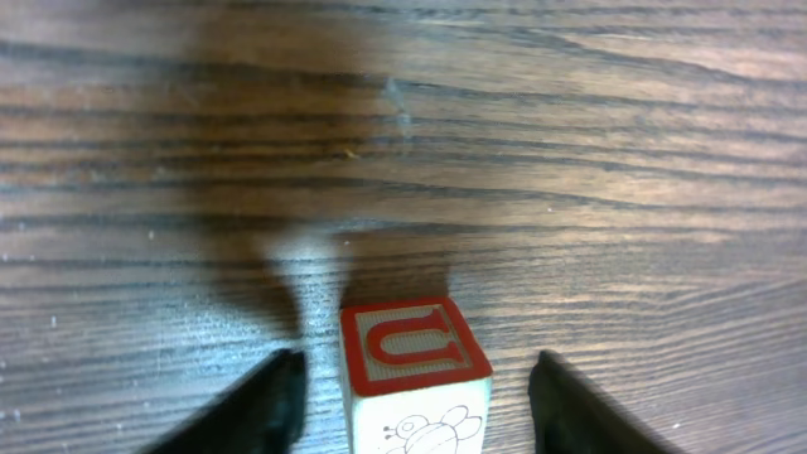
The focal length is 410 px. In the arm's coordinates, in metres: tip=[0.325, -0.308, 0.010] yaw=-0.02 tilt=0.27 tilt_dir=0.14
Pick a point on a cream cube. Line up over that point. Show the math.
Cream cube: pixel (416, 366)
Going straight down, the gripper lands at: (401, 373)
Offset right in the image ≈ 0.002 m
Offset up in the image ≈ 0.008 m
Image right, in the arm's axes = (cos(yaw), sin(yaw)) = (cos(-0.02), sin(-0.02)) = (1.000, -0.020)
Image up, in the arm's axes = (-sin(yaw), cos(yaw)) = (0.020, 1.000)
Move = offset right × image right + offset up × image up = 0.002 × (1.000, -0.020) + 0.008 × (0.020, 1.000) = (0.002, 0.008) m
Goal = tip + move = (0.325, -0.308) + (0.002, 0.008) = (0.327, -0.300) m
Length of the move = √(0.002² + 0.008²) = 0.008 m
Lined up before moving (within 0.02 m)? 0.008 < 0.02, so yes
